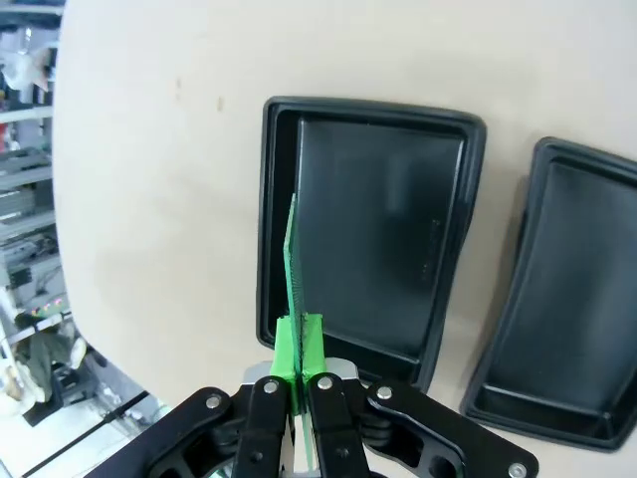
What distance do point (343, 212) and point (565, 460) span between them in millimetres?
282

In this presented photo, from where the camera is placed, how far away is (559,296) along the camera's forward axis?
19.5 centimetres

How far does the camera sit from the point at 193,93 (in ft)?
0.939

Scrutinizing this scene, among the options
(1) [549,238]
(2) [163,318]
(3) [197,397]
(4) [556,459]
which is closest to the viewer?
(3) [197,397]

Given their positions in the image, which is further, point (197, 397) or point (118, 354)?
point (118, 354)

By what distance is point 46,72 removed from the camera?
4.055 feet

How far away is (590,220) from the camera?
17.5 cm

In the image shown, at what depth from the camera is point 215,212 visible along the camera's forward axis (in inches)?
12.13

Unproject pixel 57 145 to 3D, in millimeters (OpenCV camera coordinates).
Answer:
(-400, -154, 432)

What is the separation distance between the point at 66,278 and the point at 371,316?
543 mm

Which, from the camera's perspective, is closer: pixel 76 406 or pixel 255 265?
pixel 255 265

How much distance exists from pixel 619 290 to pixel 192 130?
35.5 cm

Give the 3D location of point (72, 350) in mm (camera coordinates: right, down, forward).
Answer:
(-1905, 792, 2237)

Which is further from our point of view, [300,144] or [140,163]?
[140,163]

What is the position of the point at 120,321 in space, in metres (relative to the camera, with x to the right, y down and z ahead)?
(-0.280, 0.104, 0.447)

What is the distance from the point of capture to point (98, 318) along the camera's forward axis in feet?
1.597

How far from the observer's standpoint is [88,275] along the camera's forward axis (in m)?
0.465

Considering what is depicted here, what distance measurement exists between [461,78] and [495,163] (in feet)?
0.185

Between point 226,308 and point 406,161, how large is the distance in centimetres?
21.5

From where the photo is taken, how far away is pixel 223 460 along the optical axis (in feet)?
0.308

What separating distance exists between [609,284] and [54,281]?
3.295 metres

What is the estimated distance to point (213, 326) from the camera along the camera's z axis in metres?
0.350

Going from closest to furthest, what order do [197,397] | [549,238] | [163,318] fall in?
[197,397] < [549,238] < [163,318]
